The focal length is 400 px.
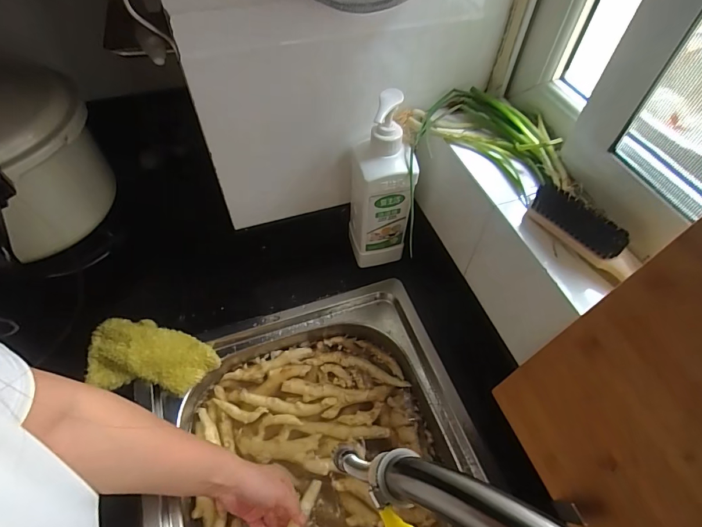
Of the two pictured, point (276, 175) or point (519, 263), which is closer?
point (519, 263)

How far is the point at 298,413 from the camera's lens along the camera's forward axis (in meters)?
0.58

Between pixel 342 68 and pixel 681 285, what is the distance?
388 millimetres

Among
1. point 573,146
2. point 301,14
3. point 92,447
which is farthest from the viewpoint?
point 573,146

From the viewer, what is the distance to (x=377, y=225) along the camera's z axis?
0.58 metres

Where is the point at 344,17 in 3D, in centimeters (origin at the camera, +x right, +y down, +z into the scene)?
(-0.7, -24.8, 40.1)

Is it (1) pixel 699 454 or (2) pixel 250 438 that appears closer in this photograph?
(1) pixel 699 454

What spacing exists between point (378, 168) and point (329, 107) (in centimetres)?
9.8

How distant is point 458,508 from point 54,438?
328 millimetres

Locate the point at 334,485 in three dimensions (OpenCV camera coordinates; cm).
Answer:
(-2.2, 29.6, 53.3)

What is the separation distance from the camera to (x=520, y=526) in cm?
16.7

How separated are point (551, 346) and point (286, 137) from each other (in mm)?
386

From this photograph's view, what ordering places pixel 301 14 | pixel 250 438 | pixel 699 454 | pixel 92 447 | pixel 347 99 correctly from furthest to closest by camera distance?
1. pixel 250 438
2. pixel 347 99
3. pixel 301 14
4. pixel 92 447
5. pixel 699 454

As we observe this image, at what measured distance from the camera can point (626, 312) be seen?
31.1cm

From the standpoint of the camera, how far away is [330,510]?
0.51 m

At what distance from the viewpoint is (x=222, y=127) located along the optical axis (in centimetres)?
47.7

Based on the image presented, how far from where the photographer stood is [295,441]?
0.56m

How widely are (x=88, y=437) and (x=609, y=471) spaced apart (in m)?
0.45

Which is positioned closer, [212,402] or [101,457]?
[101,457]

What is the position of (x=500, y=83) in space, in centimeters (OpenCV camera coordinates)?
(20.1, -24.2, 53.6)

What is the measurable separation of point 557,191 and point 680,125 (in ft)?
0.83

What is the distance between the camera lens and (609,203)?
17.91 inches

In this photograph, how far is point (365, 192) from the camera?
520 millimetres
